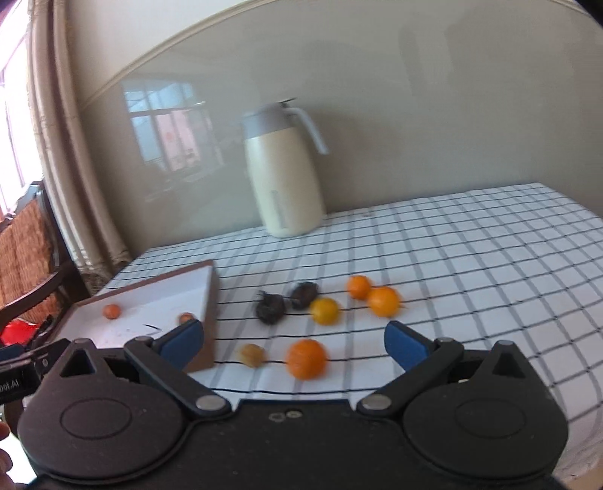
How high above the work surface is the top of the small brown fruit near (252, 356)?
~0.024 m
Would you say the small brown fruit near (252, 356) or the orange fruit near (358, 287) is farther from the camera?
the orange fruit
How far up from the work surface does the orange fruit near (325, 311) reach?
~0.028 m
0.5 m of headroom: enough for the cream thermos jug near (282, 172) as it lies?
yes
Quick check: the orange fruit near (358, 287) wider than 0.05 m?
no
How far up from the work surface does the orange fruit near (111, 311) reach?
~0.029 m
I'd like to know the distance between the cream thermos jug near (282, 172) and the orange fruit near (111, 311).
~0.413 m
